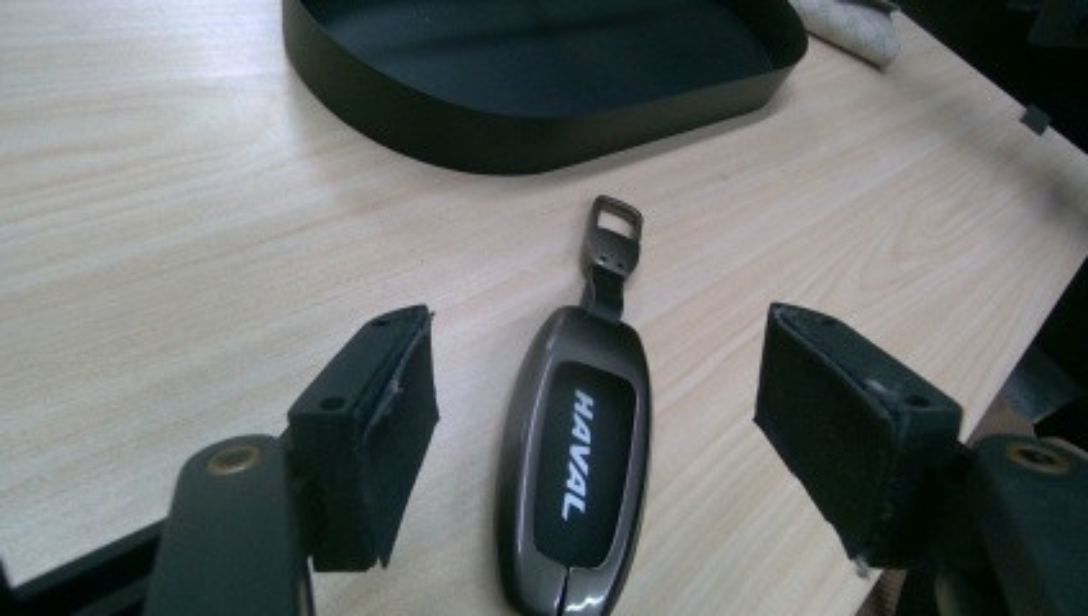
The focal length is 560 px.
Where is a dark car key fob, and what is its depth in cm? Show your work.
Location: (576, 442)
Edge pixels: (515, 397), (647, 416)
Size in pixels = √((647 - 515)² + (416 - 397)²) = 133 px
Actual size ≈ 3.8 cm
Depth = focal length · actual size / size in pixels = 560 · 3.8 / 133 = 16.0 cm
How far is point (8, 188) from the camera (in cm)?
15.3
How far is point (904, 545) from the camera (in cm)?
7.2
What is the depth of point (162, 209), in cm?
16.5
